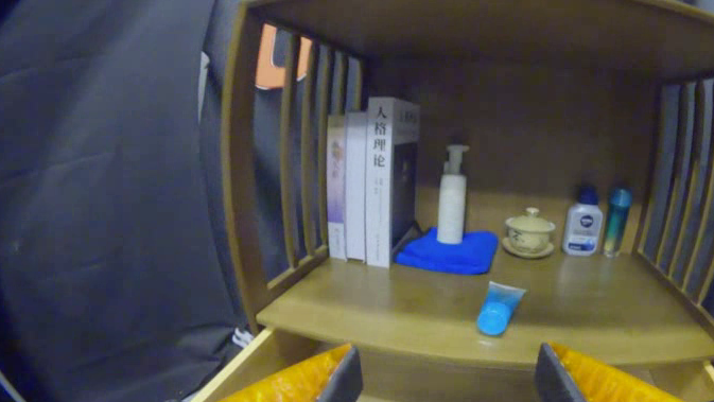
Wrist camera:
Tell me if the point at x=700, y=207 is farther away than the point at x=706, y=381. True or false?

True.

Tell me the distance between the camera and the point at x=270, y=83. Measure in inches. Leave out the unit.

41.3

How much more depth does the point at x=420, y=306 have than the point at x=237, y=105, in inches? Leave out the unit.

2.8

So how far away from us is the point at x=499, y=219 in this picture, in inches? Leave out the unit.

22.3

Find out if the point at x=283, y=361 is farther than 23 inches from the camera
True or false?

False.

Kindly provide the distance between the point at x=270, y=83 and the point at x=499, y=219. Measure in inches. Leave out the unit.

34.6

